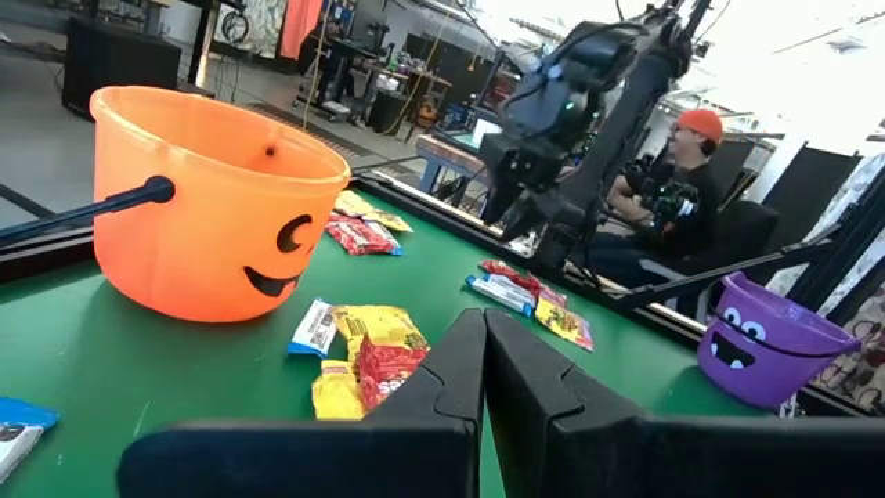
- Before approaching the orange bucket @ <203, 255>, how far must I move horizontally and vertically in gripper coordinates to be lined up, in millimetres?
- 167mm to the left, then 45mm down
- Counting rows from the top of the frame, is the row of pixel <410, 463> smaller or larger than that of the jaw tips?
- larger
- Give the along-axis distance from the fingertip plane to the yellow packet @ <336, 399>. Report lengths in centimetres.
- roughly 15.5cm
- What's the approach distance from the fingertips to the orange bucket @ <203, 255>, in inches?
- roughly 6.9in
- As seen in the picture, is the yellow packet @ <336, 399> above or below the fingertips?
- below
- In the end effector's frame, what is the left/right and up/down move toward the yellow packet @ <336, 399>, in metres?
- 0.085m to the left, then 0.142m down
